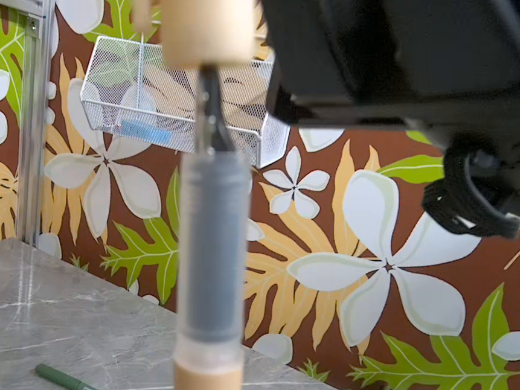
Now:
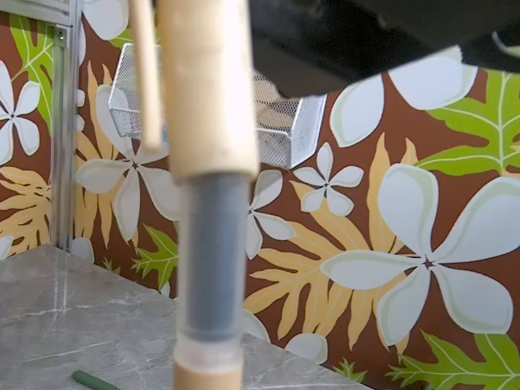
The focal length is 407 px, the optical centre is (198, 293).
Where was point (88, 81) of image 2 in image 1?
[60, 74]
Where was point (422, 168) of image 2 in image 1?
[384, 174]
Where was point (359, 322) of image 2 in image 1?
[322, 322]
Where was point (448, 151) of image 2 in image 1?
[408, 159]
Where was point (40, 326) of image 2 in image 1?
[2, 319]
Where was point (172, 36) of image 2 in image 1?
moved
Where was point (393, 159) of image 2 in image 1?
[357, 165]
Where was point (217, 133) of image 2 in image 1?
moved
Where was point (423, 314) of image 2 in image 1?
[383, 316]
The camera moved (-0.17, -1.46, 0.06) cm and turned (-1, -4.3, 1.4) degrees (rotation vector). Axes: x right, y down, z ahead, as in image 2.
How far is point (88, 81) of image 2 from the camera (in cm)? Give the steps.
In image 1: (60, 74)
Lens distortion: small, but non-square pixels can throw off triangulation
Estimated depth ~ 72.8 cm
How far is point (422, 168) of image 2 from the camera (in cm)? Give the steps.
In image 1: (384, 174)
Lens distortion: small, but non-square pixels can throw off triangulation
Estimated depth ~ 54.6 cm
